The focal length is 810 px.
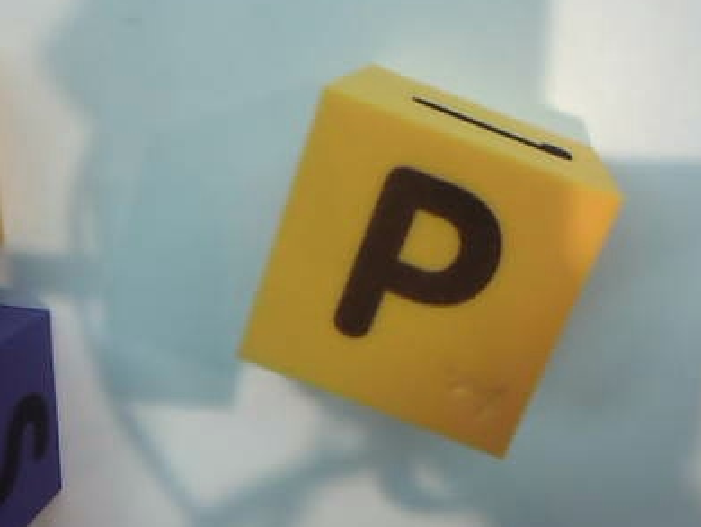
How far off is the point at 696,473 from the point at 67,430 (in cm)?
15.8

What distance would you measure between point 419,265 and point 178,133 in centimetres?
7.9

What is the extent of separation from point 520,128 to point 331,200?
0.157ft

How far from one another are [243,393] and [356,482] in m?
0.037

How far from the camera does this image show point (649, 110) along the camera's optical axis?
16.9cm

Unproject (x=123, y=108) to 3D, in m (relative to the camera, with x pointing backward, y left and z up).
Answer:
(-0.189, 0.052, 0.035)

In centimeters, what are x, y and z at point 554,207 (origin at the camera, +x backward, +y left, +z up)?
(-12.9, -3.2, 0.9)

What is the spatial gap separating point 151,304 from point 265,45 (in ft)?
0.225

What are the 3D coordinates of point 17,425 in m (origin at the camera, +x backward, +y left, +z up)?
(-0.196, 0.078, -0.038)

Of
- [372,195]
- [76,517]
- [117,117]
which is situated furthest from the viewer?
[76,517]

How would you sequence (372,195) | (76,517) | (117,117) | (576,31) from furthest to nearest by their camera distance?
(76,517) > (117,117) > (576,31) > (372,195)

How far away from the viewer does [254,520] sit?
0.215 meters

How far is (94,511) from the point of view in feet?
0.729

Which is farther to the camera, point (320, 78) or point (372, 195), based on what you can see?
point (320, 78)

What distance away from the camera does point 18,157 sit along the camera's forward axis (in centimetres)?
19.7

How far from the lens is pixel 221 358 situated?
203 millimetres

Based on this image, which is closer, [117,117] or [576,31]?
[576,31]

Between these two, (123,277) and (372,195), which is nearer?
(372,195)

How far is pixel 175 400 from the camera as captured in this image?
0.208 meters

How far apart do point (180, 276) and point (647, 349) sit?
0.111 meters

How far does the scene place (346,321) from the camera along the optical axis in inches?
5.52

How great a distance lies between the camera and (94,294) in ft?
0.668

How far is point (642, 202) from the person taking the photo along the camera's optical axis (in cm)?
17.5
